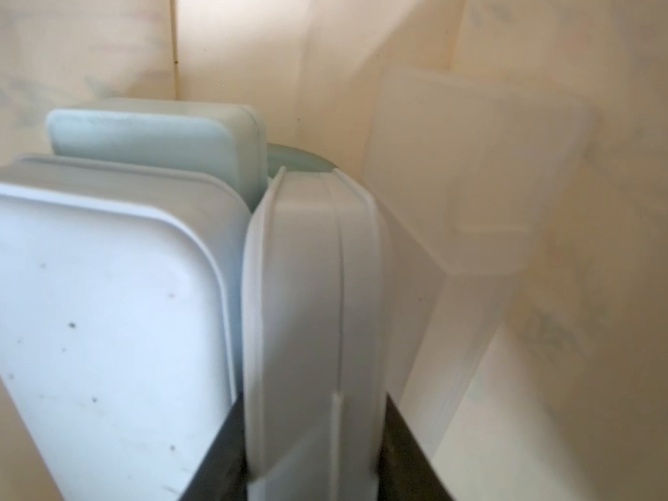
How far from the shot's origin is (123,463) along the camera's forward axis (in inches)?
4.14

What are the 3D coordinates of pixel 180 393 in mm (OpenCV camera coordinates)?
(-40, 35, 85)

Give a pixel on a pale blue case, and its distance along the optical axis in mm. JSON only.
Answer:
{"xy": [92, 321], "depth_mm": 78}

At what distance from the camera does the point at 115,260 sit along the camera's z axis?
0.069 metres

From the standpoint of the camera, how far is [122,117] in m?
0.086

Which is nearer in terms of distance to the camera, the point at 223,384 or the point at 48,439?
the point at 223,384

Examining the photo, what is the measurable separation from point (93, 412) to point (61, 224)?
0.057 meters

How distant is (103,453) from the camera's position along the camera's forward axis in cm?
10.3

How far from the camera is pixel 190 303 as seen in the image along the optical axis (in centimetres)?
7.1

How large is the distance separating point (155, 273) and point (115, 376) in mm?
37

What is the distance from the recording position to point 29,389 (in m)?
0.097

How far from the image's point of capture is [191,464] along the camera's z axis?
3.98 inches

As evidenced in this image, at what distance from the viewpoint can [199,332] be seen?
7.4 cm

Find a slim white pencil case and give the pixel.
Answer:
(309, 297)

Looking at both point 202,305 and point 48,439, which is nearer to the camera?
point 202,305

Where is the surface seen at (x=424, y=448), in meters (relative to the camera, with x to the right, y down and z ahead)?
(0.046, 0.096, 0.182)

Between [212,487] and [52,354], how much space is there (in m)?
0.061

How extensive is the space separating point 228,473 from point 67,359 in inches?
2.21
